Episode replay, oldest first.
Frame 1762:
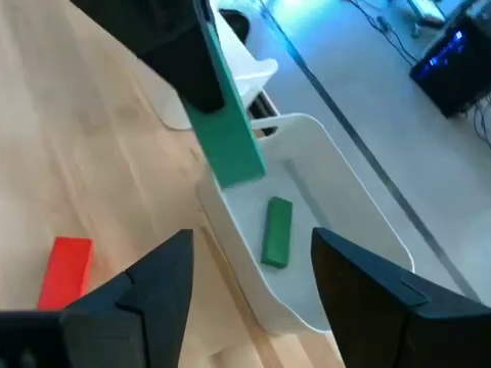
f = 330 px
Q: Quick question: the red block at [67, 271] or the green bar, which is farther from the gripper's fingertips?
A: the green bar
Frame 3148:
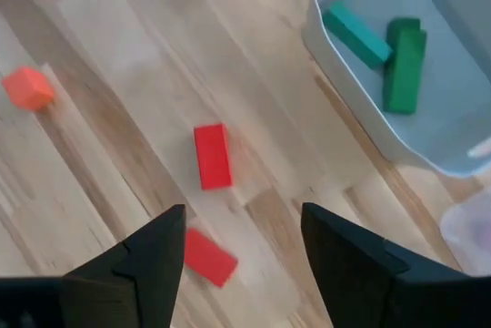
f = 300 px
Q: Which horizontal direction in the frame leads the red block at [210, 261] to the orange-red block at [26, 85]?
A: left
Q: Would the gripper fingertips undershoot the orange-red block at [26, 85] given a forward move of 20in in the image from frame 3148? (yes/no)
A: no
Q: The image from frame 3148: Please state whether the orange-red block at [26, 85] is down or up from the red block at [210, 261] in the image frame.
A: up
